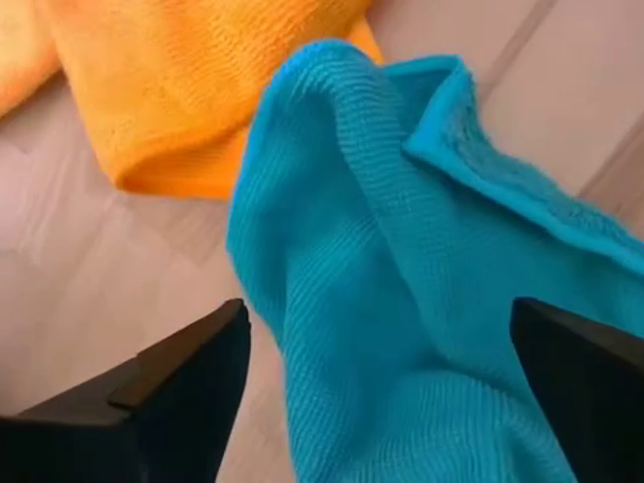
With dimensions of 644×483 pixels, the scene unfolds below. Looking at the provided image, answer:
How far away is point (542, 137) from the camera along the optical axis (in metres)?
0.143

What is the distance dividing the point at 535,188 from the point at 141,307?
161 millimetres

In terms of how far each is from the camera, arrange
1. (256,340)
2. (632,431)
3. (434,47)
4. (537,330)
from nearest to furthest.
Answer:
(632,431)
(537,330)
(434,47)
(256,340)

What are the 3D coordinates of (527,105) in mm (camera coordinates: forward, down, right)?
(143, -46, 69)

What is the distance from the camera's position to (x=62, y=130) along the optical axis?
18.8cm

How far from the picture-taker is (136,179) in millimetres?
172

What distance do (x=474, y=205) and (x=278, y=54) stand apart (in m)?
0.082

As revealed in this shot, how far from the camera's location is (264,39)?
0.476 feet

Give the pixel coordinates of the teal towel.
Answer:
[444, 269]

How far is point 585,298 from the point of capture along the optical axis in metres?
0.139

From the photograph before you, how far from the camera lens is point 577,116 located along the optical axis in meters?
0.140

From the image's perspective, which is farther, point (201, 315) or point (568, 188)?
point (201, 315)

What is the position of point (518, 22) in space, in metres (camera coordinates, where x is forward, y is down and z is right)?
(0.141, -0.073, 0.065)

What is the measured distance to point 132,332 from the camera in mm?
190

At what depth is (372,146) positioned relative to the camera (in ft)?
0.402

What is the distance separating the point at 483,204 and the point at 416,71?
0.047 metres

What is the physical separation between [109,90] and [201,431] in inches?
5.19
